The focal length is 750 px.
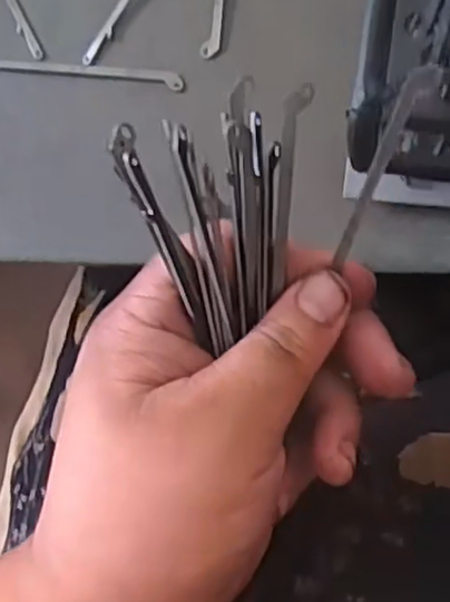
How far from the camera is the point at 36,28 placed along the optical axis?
325mm

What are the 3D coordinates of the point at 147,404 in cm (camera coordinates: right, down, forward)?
(-1.9, 2.6, 18.5)

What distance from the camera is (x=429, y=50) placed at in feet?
0.686

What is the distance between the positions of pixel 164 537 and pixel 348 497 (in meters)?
0.090

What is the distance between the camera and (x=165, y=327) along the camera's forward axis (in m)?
0.202

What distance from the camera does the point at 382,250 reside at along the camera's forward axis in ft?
0.956

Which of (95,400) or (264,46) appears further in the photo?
(264,46)

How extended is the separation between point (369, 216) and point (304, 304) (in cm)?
9.5

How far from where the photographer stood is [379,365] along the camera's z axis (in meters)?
0.212

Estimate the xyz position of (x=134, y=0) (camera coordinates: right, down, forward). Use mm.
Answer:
(-38, -126, 318)

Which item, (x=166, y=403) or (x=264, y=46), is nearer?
(x=166, y=403)

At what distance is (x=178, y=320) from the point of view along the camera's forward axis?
0.667ft

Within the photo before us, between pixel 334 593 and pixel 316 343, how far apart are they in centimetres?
8.0

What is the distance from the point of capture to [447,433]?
277 mm

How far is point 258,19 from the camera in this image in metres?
0.313

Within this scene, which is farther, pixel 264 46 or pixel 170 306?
pixel 264 46

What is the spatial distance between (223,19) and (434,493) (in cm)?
20.5

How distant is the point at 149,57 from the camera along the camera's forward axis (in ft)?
1.046

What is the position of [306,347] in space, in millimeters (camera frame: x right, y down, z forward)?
(22, 13, 202)

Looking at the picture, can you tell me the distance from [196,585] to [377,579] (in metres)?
0.066

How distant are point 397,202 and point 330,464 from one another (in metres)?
0.118
